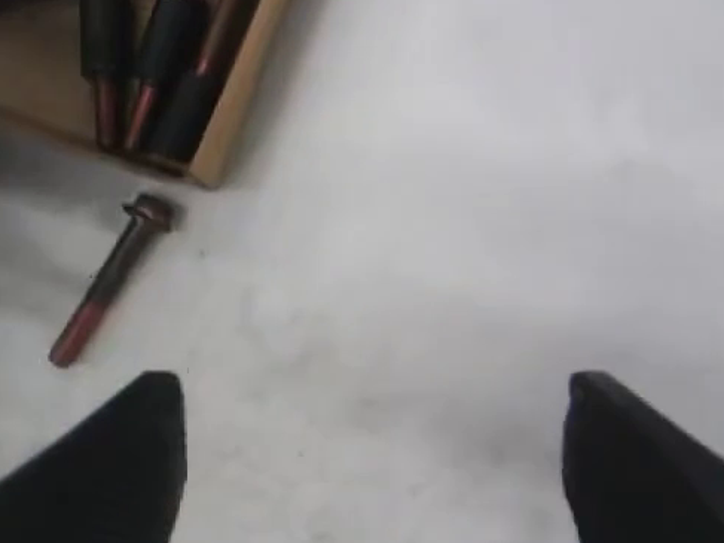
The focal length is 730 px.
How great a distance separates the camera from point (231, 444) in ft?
0.949

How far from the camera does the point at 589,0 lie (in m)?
0.298

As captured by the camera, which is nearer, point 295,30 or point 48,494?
point 48,494

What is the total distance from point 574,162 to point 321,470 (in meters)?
0.158

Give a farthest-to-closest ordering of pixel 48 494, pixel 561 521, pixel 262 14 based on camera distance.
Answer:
pixel 561 521, pixel 262 14, pixel 48 494

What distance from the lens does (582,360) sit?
290 mm

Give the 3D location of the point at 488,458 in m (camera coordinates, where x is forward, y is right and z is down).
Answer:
(0.288, 0.049, 0.072)

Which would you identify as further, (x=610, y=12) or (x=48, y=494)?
(x=610, y=12)

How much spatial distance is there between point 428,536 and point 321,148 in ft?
0.515

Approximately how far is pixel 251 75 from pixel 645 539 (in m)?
0.221

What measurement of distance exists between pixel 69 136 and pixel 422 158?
0.142 meters

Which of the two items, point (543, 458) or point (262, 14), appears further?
point (543, 458)

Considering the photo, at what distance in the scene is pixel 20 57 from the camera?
0.295m

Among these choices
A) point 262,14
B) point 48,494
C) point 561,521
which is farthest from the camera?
point 561,521

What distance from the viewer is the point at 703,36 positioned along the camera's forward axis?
29.7 centimetres

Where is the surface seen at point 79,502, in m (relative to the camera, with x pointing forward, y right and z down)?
(0.083, -0.031, 0.025)

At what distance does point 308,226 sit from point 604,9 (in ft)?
0.503

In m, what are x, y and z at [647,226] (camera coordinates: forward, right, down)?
(0.293, 0.115, -0.018)

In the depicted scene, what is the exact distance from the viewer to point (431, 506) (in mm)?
288

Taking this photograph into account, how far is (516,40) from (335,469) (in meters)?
0.188

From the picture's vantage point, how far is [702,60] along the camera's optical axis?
296 mm

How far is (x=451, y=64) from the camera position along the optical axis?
0.975ft

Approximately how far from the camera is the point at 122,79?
28.7cm
